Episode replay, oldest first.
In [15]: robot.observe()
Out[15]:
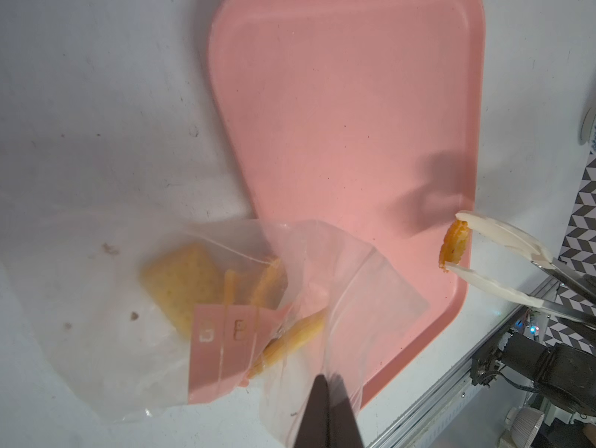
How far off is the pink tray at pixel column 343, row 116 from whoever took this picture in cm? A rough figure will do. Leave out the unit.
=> 17
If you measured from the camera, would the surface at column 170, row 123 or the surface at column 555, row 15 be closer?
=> surface at column 170, row 123
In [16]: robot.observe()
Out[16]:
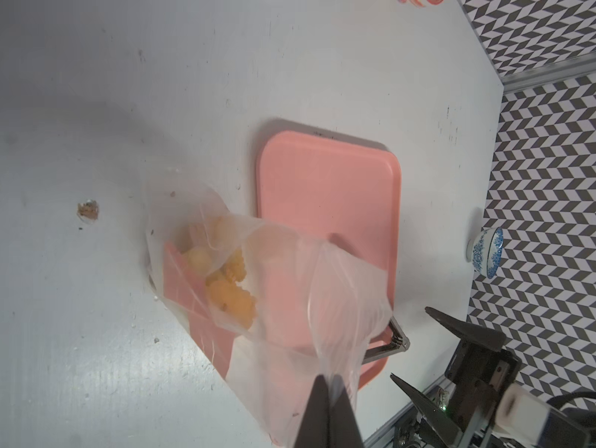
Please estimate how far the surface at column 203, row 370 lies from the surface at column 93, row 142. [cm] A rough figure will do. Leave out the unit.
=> 18
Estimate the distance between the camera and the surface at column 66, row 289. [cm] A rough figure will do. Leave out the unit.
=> 16
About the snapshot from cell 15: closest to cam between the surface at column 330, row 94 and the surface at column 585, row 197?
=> surface at column 330, row 94
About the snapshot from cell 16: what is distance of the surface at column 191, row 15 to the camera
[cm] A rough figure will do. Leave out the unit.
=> 20
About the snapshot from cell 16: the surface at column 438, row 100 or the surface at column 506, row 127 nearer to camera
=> surface at column 438, row 100
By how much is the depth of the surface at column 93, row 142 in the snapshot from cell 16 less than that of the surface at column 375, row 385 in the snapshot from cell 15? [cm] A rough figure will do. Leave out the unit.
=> 9
